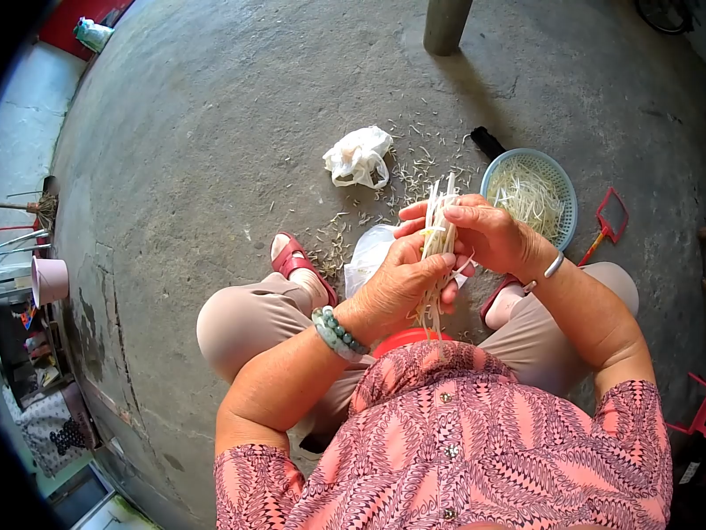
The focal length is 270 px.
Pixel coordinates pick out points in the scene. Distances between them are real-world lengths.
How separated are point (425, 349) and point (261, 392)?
0.24 metres

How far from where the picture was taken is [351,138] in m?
0.68

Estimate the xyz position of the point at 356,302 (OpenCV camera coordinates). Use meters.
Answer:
(0.003, 0.036, 0.262)

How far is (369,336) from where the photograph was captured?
0.869 ft

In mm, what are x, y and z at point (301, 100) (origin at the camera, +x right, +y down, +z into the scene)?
(-176, -508, 727)

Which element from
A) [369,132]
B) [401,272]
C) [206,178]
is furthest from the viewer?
[206,178]

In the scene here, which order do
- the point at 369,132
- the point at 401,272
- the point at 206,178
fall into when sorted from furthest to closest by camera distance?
the point at 206,178 → the point at 369,132 → the point at 401,272

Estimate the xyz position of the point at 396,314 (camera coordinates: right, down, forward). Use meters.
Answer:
(0.040, 0.046, 0.250)

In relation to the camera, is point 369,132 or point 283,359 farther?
point 369,132

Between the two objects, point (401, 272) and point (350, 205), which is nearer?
point (401, 272)

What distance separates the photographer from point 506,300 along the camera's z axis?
58.7cm

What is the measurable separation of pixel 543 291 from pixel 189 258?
0.99 meters

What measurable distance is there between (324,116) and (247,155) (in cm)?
27.4

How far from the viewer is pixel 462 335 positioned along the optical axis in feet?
2.28

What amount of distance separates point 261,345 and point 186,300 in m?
0.77

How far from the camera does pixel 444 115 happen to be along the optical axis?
25.99 inches

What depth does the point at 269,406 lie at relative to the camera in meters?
0.25

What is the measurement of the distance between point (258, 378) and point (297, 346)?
0.190 feet

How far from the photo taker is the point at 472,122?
25.46 inches

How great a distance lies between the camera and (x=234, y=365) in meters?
0.29

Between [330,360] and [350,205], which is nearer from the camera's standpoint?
[330,360]

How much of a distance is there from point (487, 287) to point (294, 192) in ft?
1.97

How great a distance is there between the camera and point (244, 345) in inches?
11.30
